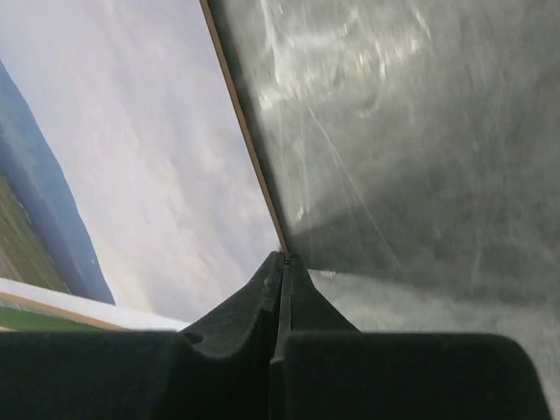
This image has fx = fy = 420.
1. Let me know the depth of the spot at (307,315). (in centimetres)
8.8 centimetres
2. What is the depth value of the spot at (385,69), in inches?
4.0 inches
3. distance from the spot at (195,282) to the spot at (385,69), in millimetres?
129 millimetres
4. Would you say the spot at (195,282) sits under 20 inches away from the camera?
Yep
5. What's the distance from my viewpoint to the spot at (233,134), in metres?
0.137 metres
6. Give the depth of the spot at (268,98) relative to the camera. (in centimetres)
12.5 centimetres
